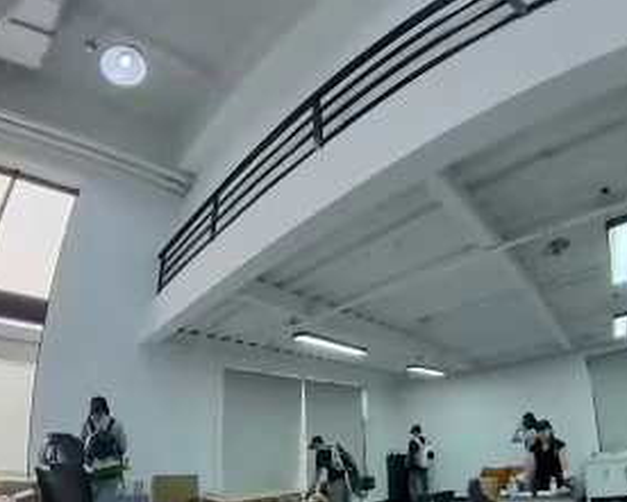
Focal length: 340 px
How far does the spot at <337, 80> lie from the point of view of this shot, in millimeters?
2667 mm.
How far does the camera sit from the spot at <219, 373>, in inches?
178.5 in.
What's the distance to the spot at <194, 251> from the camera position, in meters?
3.854 m.
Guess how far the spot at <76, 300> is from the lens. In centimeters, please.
366.4 cm.
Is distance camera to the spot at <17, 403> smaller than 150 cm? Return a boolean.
False
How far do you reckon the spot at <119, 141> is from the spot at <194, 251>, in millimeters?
2065 mm.
